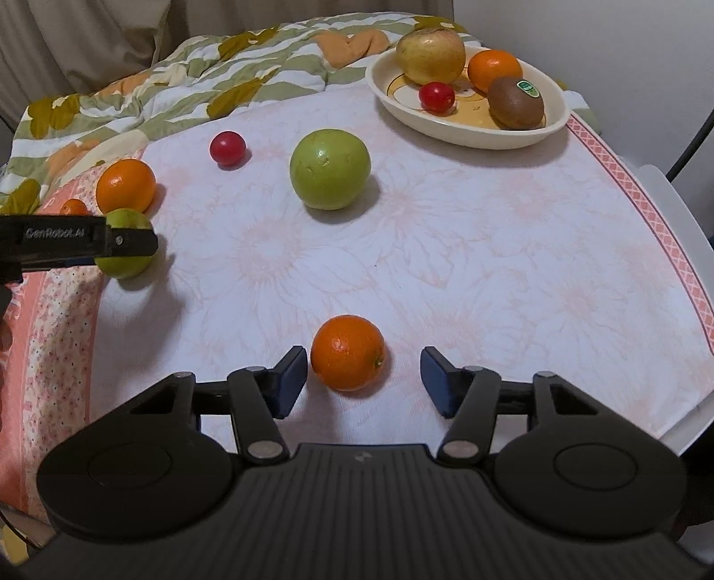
depth to the cloth-covered table at pixel (446, 250) - 20.7 cm
camera depth of the round apple at pixel (330, 168) - 19.6 cm
camera depth of the dish at pixel (554, 125) - 22.1 cm
the kiwi at pixel (516, 105) to the cloth-covered table at pixel (446, 250) straight line - 15.2 cm
the pear at pixel (431, 54) distance from the round apple at pixel (330, 168) - 17.7 cm
distance from camera to the kiwi at pixel (516, 105) - 23.5 cm
the cherry tomato at pixel (436, 97) distance from lens - 26.3 cm
